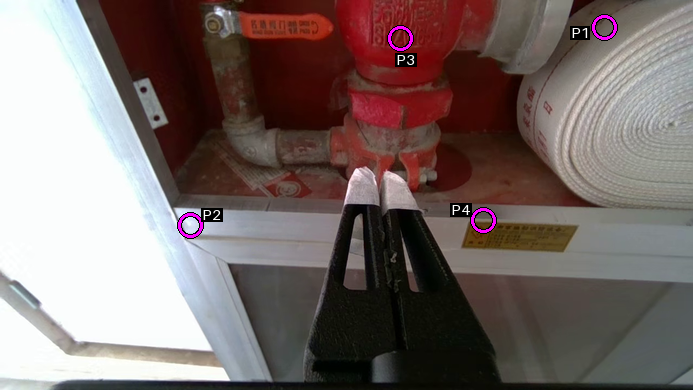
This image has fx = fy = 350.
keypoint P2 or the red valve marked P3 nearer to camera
the red valve marked P3

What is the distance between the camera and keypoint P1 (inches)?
10.3 inches

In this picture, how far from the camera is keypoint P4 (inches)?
11.7 inches

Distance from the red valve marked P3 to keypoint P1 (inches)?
6.2 inches

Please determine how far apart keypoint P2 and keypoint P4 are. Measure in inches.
10.4 inches

